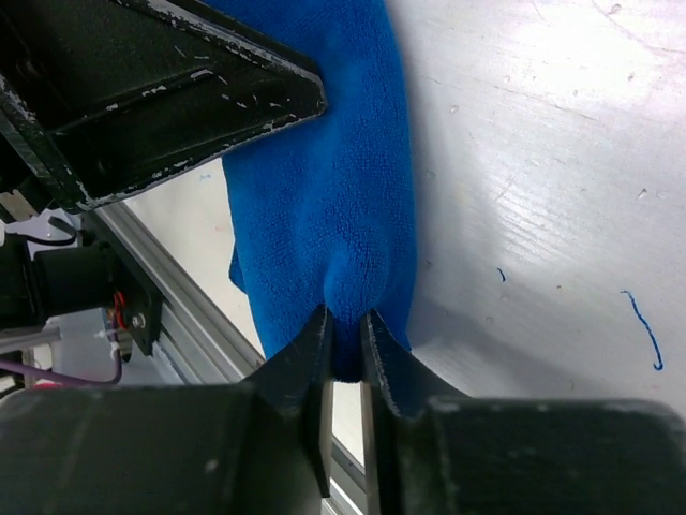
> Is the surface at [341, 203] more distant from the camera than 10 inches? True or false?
false
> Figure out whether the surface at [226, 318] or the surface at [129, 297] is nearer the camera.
the surface at [226, 318]
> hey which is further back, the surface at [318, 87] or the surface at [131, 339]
the surface at [131, 339]
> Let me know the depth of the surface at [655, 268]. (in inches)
roughly 4.5 inches
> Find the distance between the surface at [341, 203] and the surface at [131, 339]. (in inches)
roughly 14.9 inches
